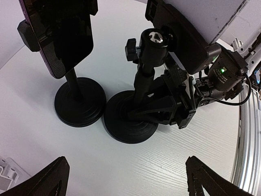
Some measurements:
Which one is more in the foreground, the purple-edged phone at pixel (61, 37) or the surface at (133, 153)? -> Closer: the purple-edged phone at pixel (61, 37)
Work out how far the surface at (121, 77) is from the camera's viewpoint. -> I'd estimate 13.0 inches.
So how far away from us is the surface at (146, 166) in this picture? -> I'd estimate 9.3 inches.
